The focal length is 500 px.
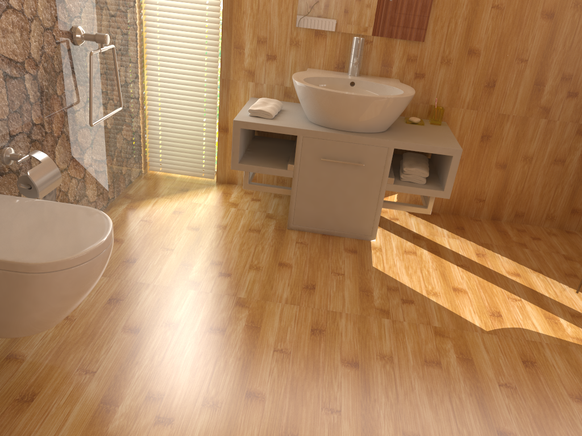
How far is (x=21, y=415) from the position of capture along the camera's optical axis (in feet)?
5.00

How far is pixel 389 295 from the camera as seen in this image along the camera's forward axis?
7.50ft

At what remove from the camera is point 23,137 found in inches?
73.7

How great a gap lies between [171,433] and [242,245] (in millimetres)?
1154

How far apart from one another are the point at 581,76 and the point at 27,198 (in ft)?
8.98

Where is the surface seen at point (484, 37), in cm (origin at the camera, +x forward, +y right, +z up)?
(267, 103, 96)

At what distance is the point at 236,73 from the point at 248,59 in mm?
108

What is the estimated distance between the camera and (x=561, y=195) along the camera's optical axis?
119 inches

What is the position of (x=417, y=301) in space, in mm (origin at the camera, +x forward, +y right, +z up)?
(2263, 568, -376)

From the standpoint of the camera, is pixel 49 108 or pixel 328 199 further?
pixel 328 199

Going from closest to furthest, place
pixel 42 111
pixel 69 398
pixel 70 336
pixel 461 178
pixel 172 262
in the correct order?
pixel 69 398, pixel 70 336, pixel 42 111, pixel 172 262, pixel 461 178

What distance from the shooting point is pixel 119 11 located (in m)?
2.52

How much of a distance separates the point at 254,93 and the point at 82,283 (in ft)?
5.83

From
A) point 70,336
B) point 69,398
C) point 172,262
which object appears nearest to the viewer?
point 69,398

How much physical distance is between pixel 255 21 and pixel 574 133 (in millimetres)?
1894

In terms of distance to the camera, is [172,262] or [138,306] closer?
[138,306]

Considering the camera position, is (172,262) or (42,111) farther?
(172,262)

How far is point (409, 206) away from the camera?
8.68 ft

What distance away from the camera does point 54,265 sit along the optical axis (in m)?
1.38

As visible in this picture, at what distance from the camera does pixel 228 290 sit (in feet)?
7.19

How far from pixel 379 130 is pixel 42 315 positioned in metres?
1.75

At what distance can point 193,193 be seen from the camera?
9.97 ft

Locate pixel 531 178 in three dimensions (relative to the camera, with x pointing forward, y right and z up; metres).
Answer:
(2.98, 1.42, 0.23)
